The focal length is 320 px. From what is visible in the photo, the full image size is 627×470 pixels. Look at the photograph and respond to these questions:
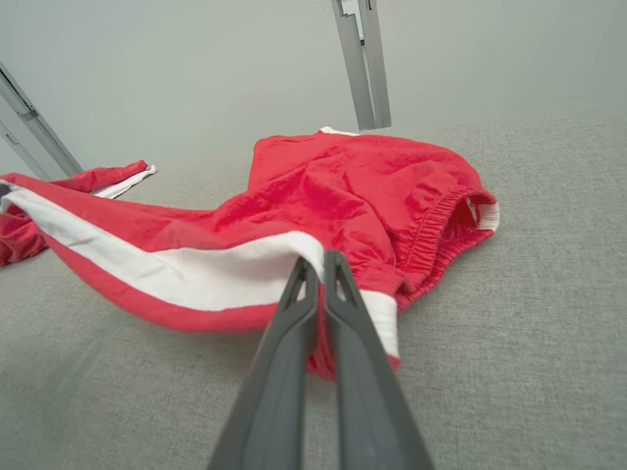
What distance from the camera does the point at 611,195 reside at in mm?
220

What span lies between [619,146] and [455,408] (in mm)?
261

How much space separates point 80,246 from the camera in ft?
0.600

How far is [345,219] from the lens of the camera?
248 mm

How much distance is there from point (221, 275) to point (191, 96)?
2.596 feet

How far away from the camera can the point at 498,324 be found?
0.176 m

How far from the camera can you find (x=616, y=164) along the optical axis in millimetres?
242

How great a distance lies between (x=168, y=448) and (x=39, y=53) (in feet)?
3.634

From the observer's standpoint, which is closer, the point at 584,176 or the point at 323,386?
the point at 323,386

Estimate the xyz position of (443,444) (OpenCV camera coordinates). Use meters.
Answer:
(0.060, 0.096, 0.147)

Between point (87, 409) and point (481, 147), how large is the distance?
393mm

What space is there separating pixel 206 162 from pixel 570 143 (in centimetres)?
44.3

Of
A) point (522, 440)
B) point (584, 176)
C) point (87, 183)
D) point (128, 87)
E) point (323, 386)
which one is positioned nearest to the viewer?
point (522, 440)

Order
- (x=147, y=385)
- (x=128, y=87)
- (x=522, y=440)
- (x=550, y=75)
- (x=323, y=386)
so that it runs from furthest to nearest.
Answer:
(x=128, y=87) → (x=550, y=75) → (x=147, y=385) → (x=323, y=386) → (x=522, y=440)

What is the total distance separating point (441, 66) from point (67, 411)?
2.363 ft

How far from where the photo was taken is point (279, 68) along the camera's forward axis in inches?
27.56

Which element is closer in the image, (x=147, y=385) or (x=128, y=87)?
(x=147, y=385)

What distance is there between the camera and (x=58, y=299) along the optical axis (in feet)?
1.059

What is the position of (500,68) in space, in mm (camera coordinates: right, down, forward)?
(340, -302, 580)

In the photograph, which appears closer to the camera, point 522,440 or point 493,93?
point 522,440

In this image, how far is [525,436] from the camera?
0.459 ft

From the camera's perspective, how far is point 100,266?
17.5 centimetres

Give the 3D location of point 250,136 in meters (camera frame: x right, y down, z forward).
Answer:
(-0.162, -0.254, 0.830)
